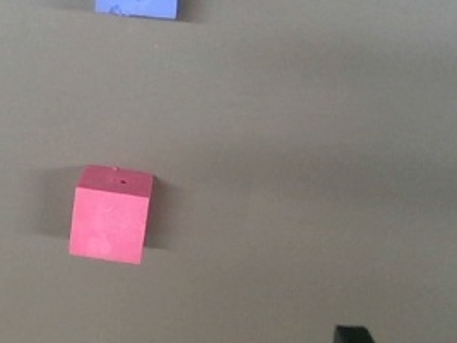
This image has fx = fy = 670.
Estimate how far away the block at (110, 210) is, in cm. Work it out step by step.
Real size ≈ 7.8 cm
Endpoints: (104, 258), (117, 168)
Size in pixels = sqrt((117 - 104)^2 + (258 - 168)^2) = 91 px
Depth = focal length * real size / size in pixels = 670 * 7.8 / 91 = 57.4 cm
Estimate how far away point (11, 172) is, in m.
0.594
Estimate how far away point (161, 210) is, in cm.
60.0
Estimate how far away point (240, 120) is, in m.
0.581
